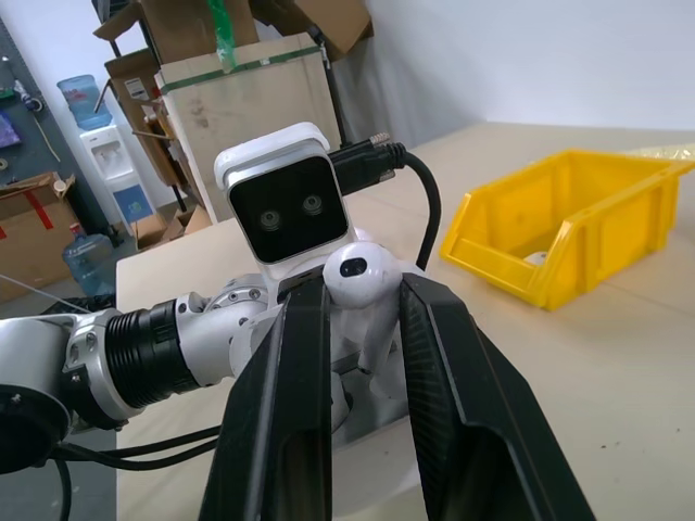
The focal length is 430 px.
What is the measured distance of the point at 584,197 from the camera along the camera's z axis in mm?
465

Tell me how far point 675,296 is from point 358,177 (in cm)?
30.3

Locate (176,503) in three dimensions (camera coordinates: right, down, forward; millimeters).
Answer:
(-111, 163, 283)

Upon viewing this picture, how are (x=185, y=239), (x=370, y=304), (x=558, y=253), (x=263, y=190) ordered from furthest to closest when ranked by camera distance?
(x=185, y=239)
(x=558, y=253)
(x=263, y=190)
(x=370, y=304)

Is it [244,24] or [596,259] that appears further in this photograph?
[244,24]

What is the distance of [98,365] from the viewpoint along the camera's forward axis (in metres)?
0.222

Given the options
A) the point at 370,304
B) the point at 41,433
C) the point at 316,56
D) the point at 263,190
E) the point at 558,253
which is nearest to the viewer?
the point at 370,304

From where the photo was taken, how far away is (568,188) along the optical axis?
0.465m

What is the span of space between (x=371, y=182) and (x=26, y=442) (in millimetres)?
212

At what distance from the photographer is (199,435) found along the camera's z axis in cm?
29.6

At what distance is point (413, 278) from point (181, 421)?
0.322 meters

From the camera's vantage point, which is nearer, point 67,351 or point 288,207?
point 288,207

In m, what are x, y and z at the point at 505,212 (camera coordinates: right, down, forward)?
(0.165, -0.048, 0.431)

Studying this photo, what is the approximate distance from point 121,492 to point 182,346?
15.4 cm

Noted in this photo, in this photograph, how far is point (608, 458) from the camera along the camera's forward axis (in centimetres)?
23.3

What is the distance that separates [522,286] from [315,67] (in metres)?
0.981

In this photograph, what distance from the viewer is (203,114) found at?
40.63 inches

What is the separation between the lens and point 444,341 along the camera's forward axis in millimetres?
69

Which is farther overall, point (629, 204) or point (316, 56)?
point (316, 56)

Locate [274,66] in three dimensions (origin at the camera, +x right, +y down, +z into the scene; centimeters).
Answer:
(-17.3, -49.4, 108.6)

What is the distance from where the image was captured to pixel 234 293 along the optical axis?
24.6cm

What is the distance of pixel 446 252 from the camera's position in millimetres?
407

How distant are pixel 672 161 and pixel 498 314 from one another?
0.667 feet
